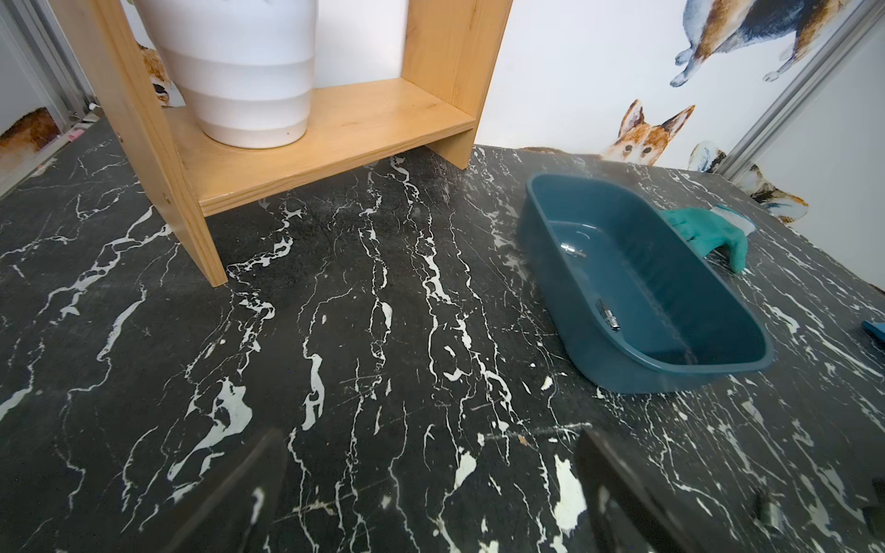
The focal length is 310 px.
(1) how far is the dark teal storage box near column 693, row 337 off the gripper centerline, left or right, in cm? Leave out the unit. Count right as positive.
Solution: +25.8
(2) If I'm looking through this camera, how far away is the dark teal storage box, in cm? Leave out the unit.
Solution: 30.6
